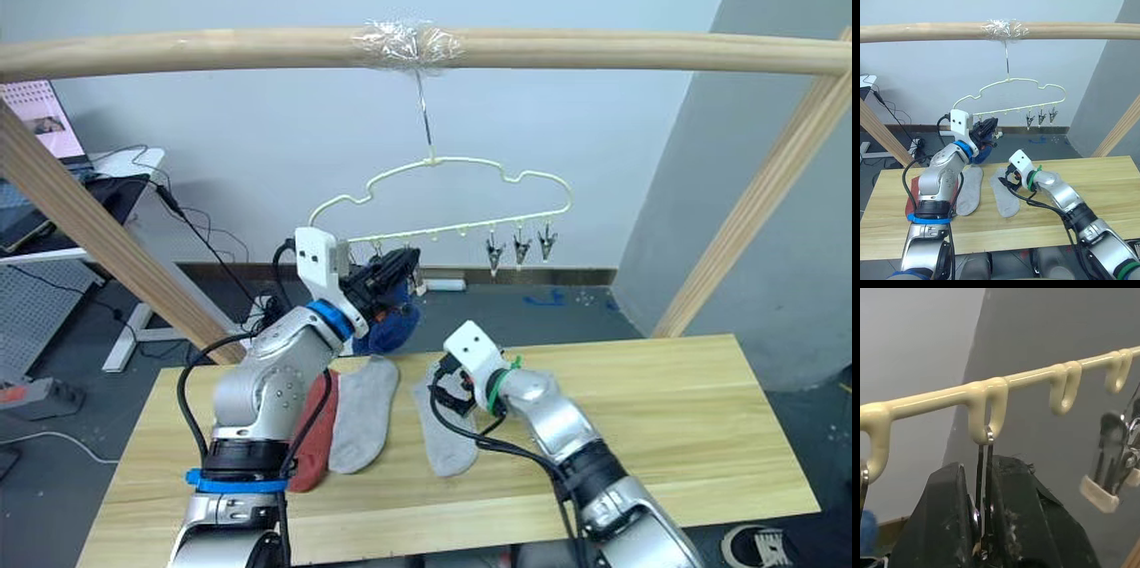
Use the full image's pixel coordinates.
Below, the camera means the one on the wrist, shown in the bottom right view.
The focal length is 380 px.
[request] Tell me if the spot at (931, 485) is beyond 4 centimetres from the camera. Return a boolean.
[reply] true
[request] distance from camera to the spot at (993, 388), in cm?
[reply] 10.7 centimetres
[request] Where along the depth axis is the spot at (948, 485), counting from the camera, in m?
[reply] 0.089 metres
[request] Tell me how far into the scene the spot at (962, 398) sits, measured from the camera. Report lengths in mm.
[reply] 103 millimetres
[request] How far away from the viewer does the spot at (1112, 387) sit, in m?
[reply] 0.175 metres
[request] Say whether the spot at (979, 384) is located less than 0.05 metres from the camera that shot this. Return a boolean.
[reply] false
